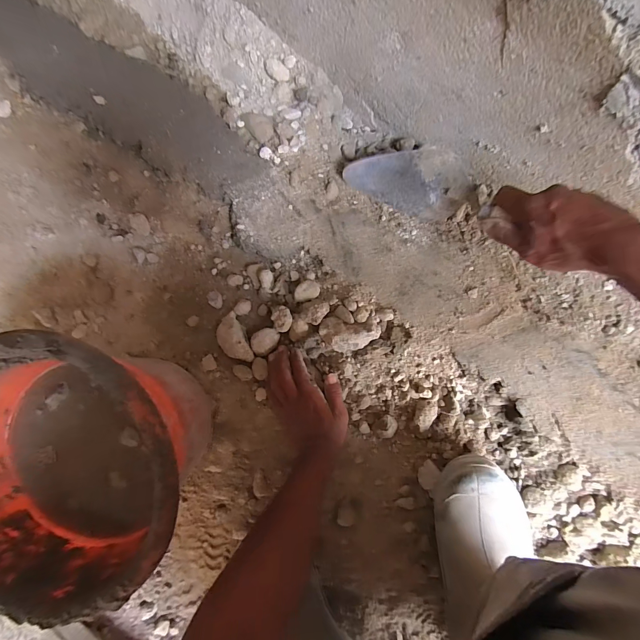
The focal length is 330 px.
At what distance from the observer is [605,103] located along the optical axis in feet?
0.926

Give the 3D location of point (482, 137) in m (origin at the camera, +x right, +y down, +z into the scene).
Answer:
(0.200, -0.225, 0.404)

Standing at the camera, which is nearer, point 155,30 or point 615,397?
point 615,397

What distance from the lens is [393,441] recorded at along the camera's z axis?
1.560ft

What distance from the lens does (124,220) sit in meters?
0.529

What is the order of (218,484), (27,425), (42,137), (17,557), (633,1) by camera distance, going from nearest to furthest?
(633,1) < (17,557) < (27,425) < (218,484) < (42,137)

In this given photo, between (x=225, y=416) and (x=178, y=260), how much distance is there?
25.8 cm

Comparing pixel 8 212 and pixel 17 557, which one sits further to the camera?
pixel 8 212

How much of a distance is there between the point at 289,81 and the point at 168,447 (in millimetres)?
507

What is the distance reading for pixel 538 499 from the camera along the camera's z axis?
1.383 feet

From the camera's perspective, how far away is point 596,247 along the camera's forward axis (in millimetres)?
288

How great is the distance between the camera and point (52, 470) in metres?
0.403

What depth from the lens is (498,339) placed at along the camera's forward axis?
1.420 ft

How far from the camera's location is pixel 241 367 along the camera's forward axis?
19.39 inches

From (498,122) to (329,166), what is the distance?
22.3 cm

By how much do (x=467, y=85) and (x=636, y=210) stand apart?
234mm

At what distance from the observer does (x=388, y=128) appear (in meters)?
0.495

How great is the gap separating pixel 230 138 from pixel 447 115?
305mm

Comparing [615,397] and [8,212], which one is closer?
[615,397]

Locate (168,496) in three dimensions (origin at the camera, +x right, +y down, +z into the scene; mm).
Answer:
(-139, 163, 301)

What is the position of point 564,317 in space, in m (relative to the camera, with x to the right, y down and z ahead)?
(0.330, -0.003, 0.442)

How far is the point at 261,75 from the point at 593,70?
405 mm

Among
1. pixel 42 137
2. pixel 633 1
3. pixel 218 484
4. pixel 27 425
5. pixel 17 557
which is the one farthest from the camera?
pixel 42 137
